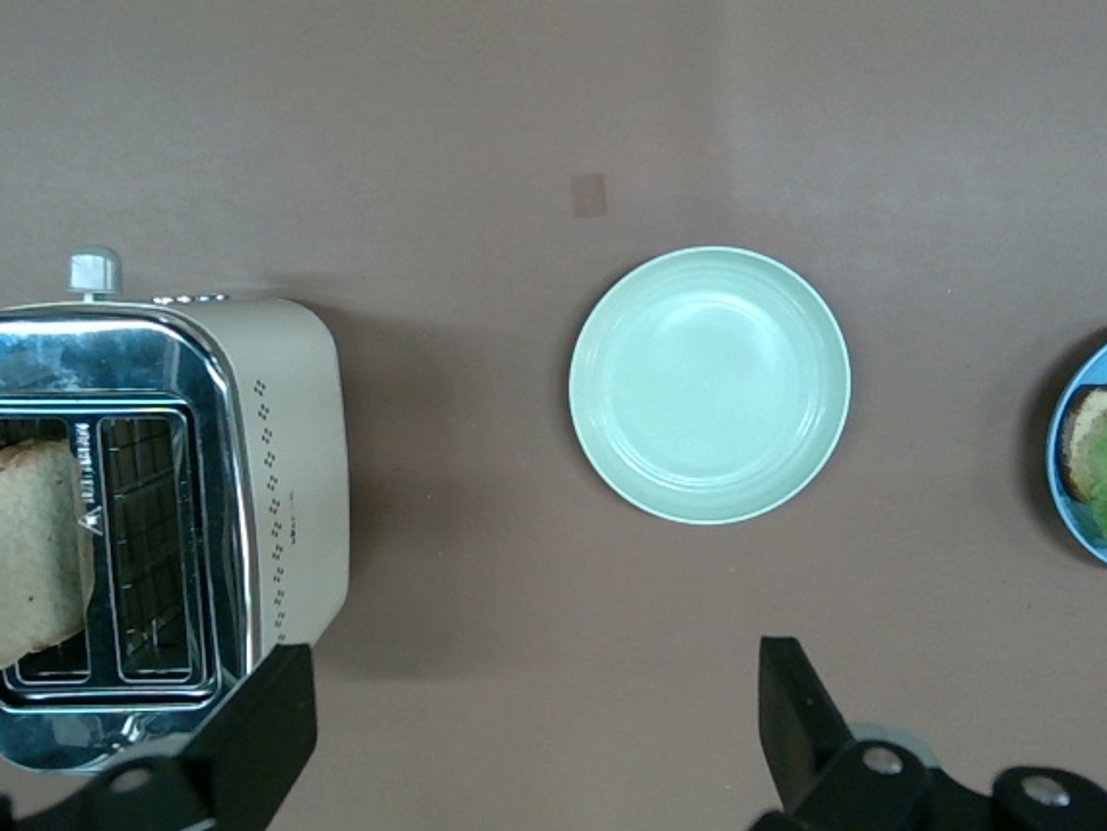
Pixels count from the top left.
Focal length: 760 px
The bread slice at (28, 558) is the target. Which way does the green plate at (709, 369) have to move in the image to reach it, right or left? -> Left.
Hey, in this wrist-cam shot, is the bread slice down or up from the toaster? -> Down.
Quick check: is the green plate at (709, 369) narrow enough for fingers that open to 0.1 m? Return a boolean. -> False
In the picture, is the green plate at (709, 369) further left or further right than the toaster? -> Right.
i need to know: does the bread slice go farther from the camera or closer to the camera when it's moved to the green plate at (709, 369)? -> Farther.
